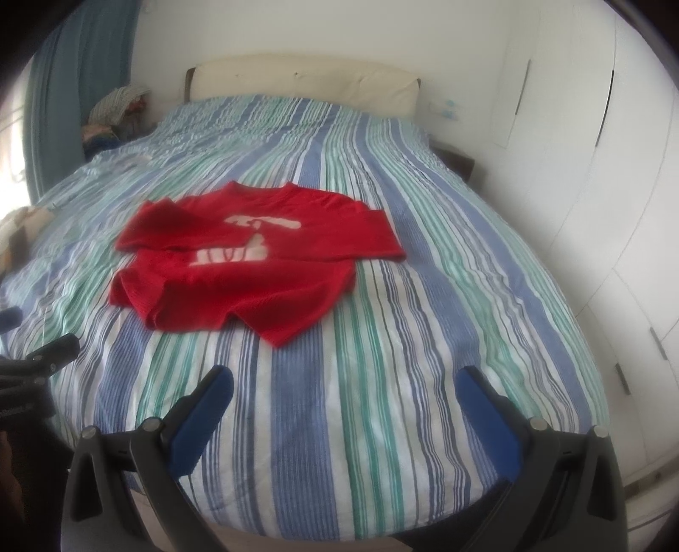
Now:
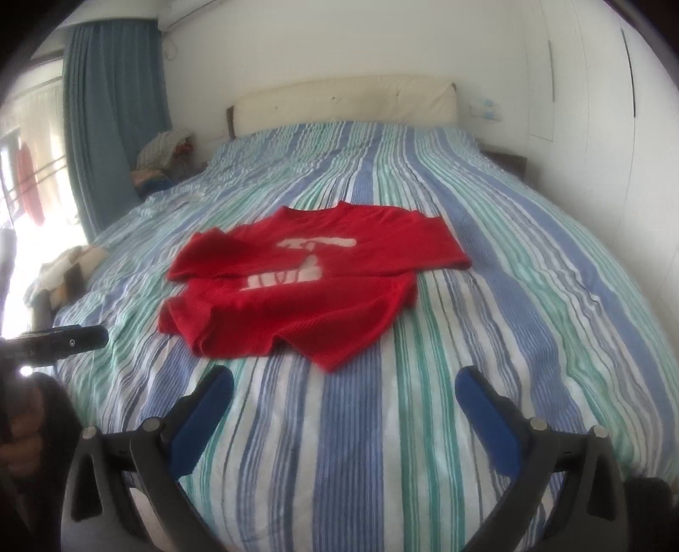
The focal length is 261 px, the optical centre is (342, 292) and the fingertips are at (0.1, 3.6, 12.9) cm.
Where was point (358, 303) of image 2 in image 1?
[304, 286]
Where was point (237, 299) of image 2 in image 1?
[189, 274]
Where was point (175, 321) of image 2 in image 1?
[127, 294]
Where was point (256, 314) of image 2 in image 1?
[208, 291]
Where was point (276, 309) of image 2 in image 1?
[227, 286]
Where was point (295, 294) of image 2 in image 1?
[245, 273]
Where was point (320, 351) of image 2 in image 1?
[269, 328]
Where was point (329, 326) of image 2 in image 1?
[277, 305]
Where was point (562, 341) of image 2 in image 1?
[483, 335]
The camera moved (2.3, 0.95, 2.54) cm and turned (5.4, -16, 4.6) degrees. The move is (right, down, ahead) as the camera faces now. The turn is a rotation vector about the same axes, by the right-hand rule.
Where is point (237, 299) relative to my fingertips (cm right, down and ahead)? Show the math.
Match in image 1: (189, 274)
Lens distortion: too large to triangulate
Estimated depth ≈ 29.1 cm
Right of the camera ≈ -12.4 cm
Down from the camera ≈ 0.9 cm
Offset = (right, down, depth) - fingertips = (-12.4, 0.9, 29.1) - (0.1, 3.6, 12.9) = (-12.5, -2.7, 16.2) cm
Is that point where the fingertips would close? no
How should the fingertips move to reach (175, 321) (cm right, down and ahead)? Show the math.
Match in image 1: (127, 294)
Lens distortion: too large to triangulate
Estimated depth ≈ 28.1 cm
Right of the camera ≈ -21.2 cm
Down from the camera ≈ 3.7 cm
Offset = (right, down, depth) - fingertips = (-21.2, 3.7, 28.1) - (0.1, 3.6, 12.9) = (-21.3, 0.1, 15.2) cm
Is that point where the fingertips would close? no
